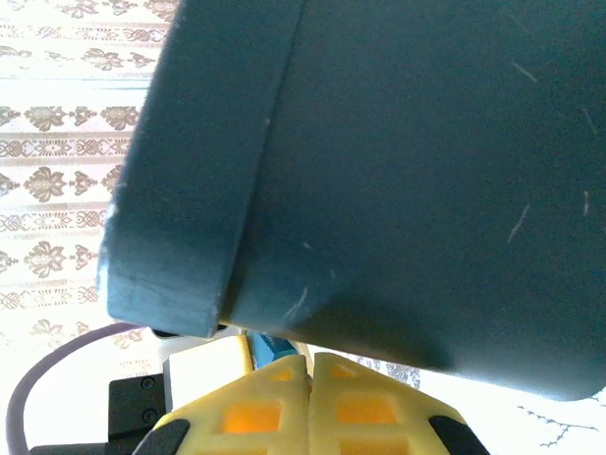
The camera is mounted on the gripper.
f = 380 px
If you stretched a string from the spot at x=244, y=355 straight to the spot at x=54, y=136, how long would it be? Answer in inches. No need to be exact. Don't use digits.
thirty-one inches
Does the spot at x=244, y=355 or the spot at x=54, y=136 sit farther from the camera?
the spot at x=54, y=136
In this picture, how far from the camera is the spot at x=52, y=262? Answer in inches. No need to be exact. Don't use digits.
twenty-eight inches
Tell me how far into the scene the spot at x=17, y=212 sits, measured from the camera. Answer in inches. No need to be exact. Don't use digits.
twenty-eight inches
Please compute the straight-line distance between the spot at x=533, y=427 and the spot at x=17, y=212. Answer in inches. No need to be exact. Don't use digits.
thirty-three inches
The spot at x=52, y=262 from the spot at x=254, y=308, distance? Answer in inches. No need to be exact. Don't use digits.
thirty-one inches
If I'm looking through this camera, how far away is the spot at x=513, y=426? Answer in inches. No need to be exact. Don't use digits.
five inches
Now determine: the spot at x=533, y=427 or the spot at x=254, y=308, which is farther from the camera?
the spot at x=533, y=427
